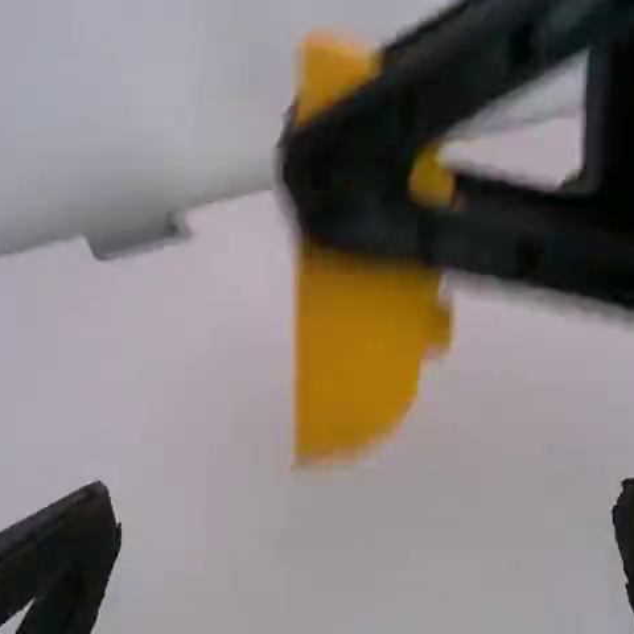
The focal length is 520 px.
- What's the left-right and up-down distance between where the gripper is pointing and the yellow block, in centimetres? Roughly is fine.
- Right: 0 centimeters, up: 4 centimeters.
